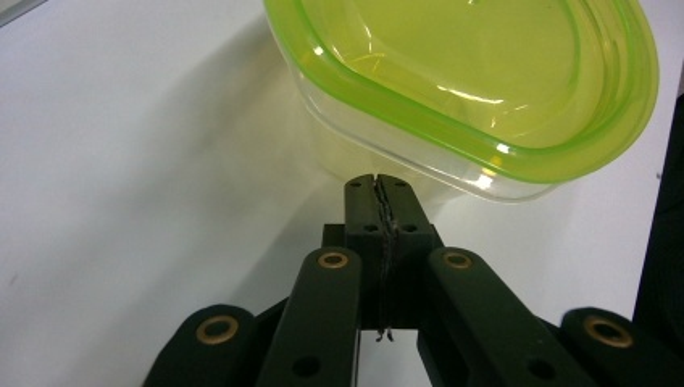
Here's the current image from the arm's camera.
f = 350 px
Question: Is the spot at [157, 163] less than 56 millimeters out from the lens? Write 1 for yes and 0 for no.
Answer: 0

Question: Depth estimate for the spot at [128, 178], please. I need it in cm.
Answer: It's roughly 11.2 centimeters from the lens.

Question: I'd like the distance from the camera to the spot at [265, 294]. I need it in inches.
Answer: It's roughly 4.2 inches from the lens.

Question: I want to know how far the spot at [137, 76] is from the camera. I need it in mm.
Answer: Maybe 127 millimeters.

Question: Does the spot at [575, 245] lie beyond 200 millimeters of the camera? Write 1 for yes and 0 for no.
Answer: 0

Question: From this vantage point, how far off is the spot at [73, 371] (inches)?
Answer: About 3.6 inches.

